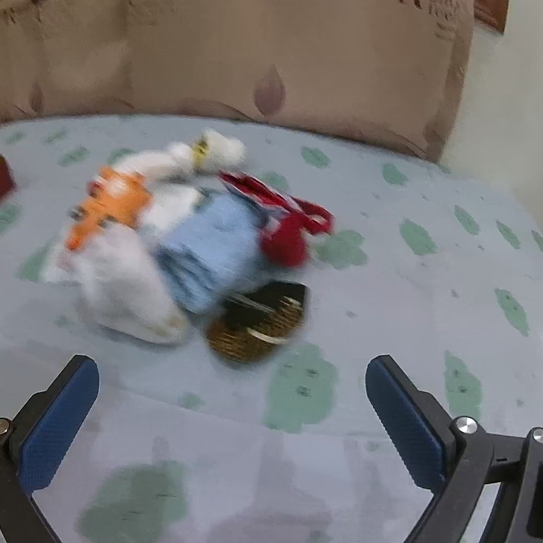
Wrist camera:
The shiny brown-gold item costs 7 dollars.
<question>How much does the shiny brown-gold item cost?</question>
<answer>It costs 7 dollars.</answer>
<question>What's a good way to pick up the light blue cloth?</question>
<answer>Pinch a fold gently and lift slowly</answer>
<question>How far would I have to move to get from the object located at x=286, y=229 to the brown-gold purse located at x=260, y=326 in a straight line (millimeters)?</question>
<answer>72</answer>
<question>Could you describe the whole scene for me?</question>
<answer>A small heap of colourful, mostly soft-looking items sits on a pale surface patterned with green patches. A large brown sheet or bag stands behind it, and two gripper fingers with blue pads reach in from the lower corners. The picture is somewhat blurry.</answer>
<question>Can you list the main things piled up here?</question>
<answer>Soft cloth-like items in white, blue, orange and red, plus a brown-gold item</answer>
<question>Actual length of the brown-gold purse located at x=260, y=326, please. Give it in millimeters.</question>
<answer>70</answer>
